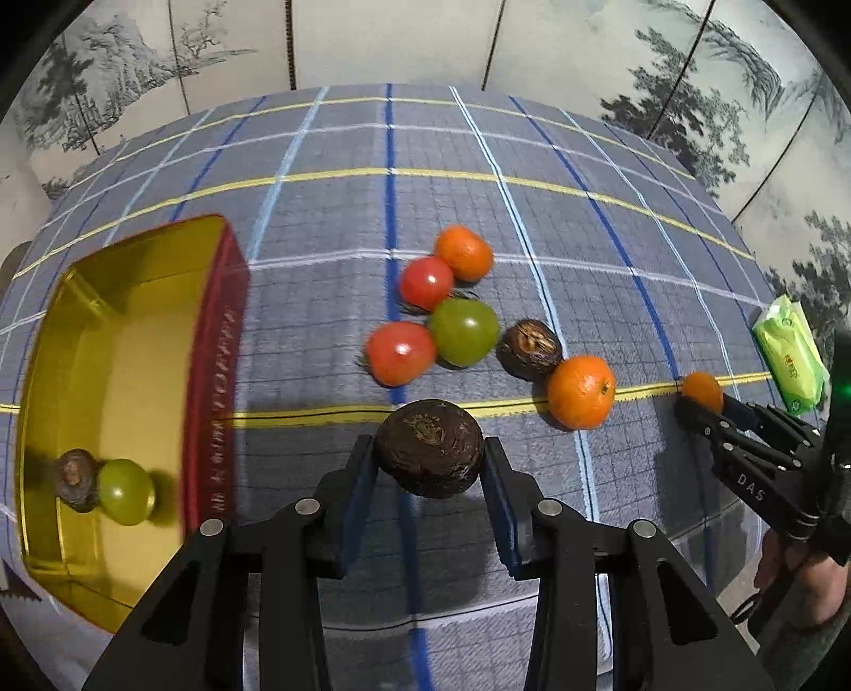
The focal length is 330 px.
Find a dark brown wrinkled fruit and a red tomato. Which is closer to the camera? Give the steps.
Dark brown wrinkled fruit: at (428, 448), depth ~ 10.7 cm
Red tomato: at (400, 352), depth ~ 15.3 cm
Comparison: 10.7 < 15.3
Closer: dark brown wrinkled fruit
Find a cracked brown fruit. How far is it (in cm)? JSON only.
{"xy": [532, 350], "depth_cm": 17.0}
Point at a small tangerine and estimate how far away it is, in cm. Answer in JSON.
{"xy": [464, 251], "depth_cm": 18.2}
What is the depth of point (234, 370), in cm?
16.0
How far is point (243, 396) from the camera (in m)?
0.160
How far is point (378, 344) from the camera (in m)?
0.154
